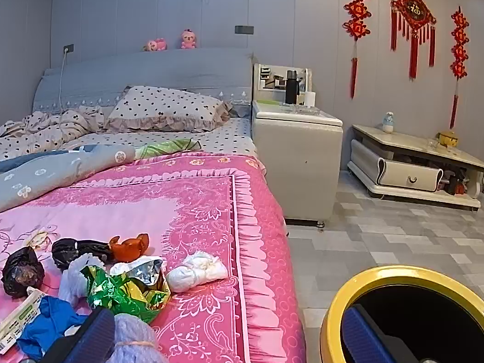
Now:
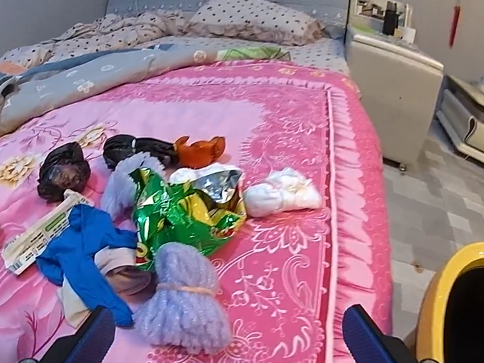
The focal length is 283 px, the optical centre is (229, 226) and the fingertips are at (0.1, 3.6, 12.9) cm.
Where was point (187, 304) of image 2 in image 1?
[137, 351]
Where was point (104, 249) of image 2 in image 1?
[71, 327]
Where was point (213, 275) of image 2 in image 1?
[153, 336]
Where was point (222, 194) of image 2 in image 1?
[150, 279]
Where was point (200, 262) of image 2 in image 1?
[141, 325]
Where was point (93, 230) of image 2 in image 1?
[60, 315]
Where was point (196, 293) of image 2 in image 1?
[142, 345]
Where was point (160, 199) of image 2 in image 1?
[107, 286]
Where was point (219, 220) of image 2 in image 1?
[151, 298]
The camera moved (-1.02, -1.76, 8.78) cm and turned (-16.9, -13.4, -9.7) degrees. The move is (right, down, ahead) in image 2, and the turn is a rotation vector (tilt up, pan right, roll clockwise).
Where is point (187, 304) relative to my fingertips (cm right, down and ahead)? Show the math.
Match in image 1: (137, 351)
Lens distortion: too large to triangulate
Depth ≈ 15.9 cm
Right of the camera = (x - centre x) * depth / focal length = (187 - 229) * 15.9 / 283 = -2.4 cm
Down from the camera = (y - centre y) * depth / focal length = (304 - 226) * 15.9 / 283 = 4.4 cm
Offset = (right, down, depth) - fingertips = (-2.4, 4.4, 15.9) - (0.1, 3.6, 12.9) = (-2.5, 0.8, 3.0) cm
Between the fingers? no
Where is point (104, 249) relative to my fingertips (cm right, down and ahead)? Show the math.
Match in image 1: (71, 327)
Lens distortion: too large to triangulate
Depth ≈ 21.2 cm
Right of the camera ≈ -10.1 cm
Down from the camera ≈ 1.9 cm
Offset = (right, down, depth) - fingertips = (-10.1, 1.9, 21.2) - (0.1, 3.6, 12.9) = (-10.2, -1.7, 8.3) cm
Between the fingers? no
